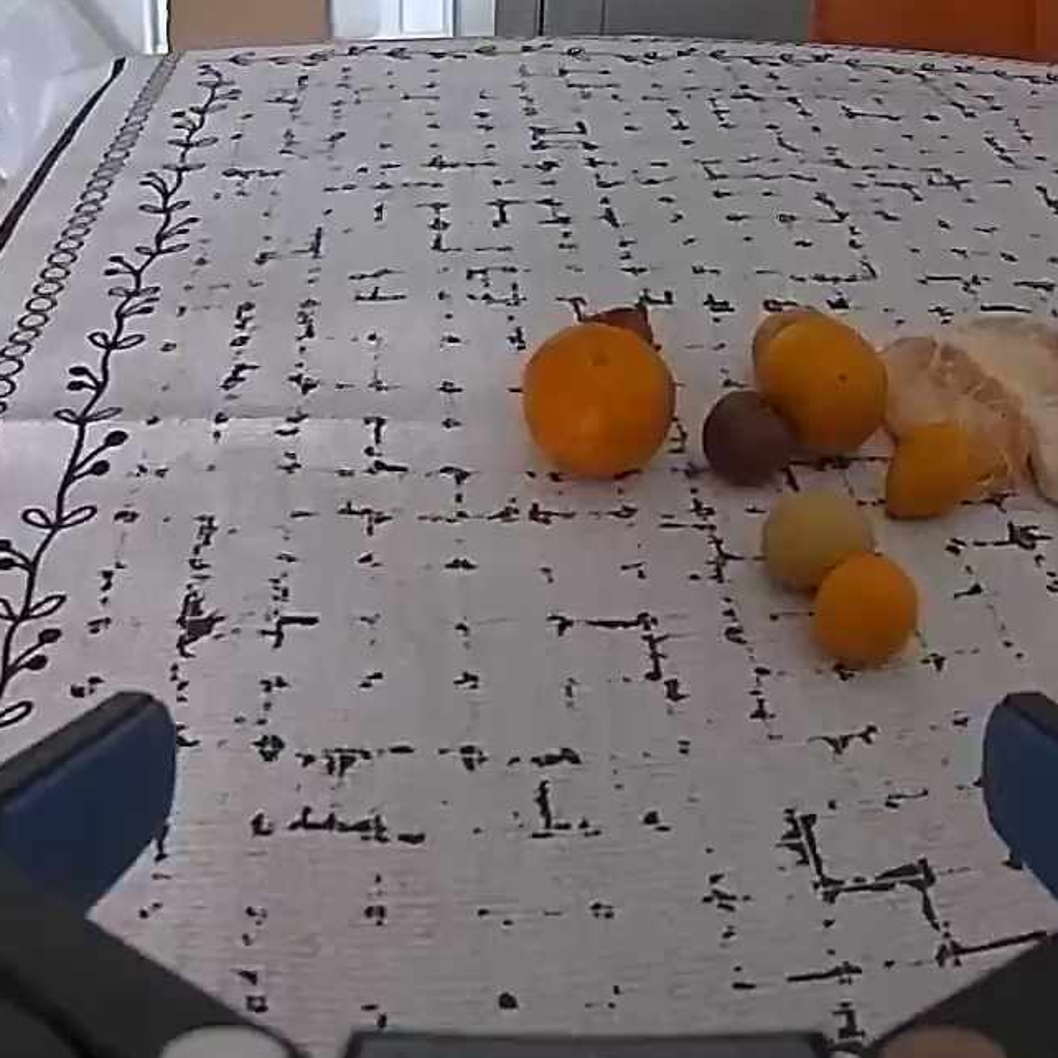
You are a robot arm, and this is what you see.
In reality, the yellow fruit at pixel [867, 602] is 26 millimeters wide.
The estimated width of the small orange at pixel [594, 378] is 40 millimeters.
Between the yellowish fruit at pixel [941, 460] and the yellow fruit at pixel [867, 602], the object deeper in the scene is the yellowish fruit.
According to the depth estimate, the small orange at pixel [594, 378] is 324 millimeters from the camera.
